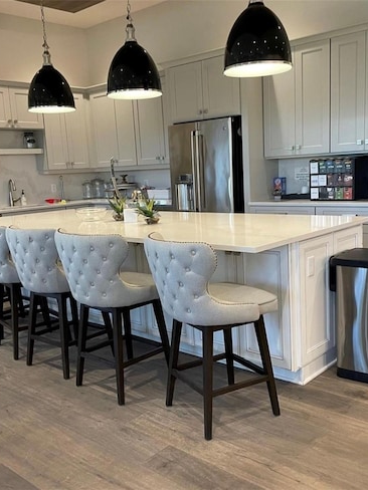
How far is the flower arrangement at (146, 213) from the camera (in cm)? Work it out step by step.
Opposite edges: (148, 198), (148, 224)
True size ≈ 18.3 cm
Size in the image = 224 − 198 = 26 px
Focal length ≈ 480 px
Distance from the camera = focal length × true size / size in the image = 480 × 18.3 / 26 = 337.8 cm
